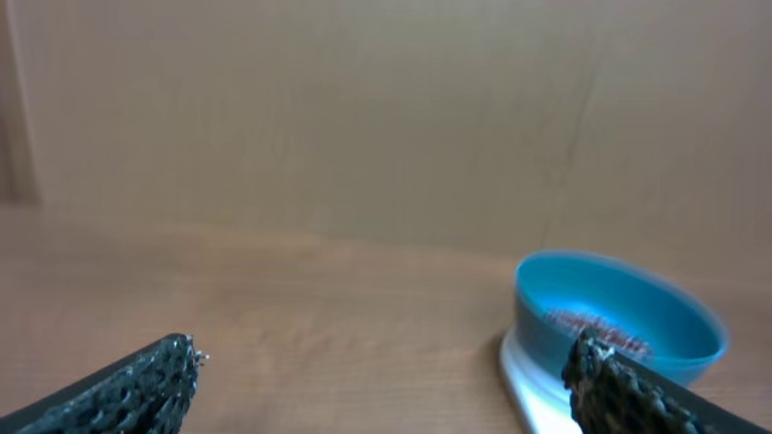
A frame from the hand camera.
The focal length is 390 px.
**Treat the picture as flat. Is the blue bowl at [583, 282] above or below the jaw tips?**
above

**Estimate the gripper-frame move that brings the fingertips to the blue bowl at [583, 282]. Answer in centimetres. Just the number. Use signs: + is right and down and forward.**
+21.5, +18.1, +28.4

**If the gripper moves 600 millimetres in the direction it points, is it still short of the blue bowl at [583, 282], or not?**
nope

